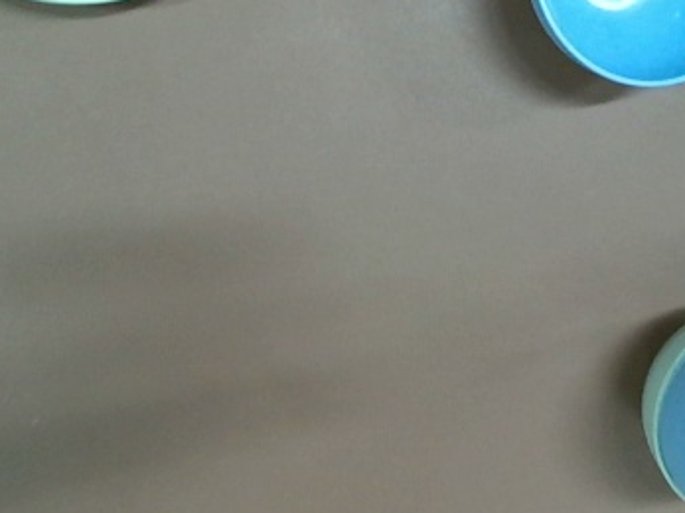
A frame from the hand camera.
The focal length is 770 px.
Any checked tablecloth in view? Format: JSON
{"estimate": false}
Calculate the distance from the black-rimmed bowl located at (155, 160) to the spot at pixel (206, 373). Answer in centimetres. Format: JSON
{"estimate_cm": null}
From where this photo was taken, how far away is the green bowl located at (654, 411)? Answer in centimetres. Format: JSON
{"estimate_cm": 43.3}
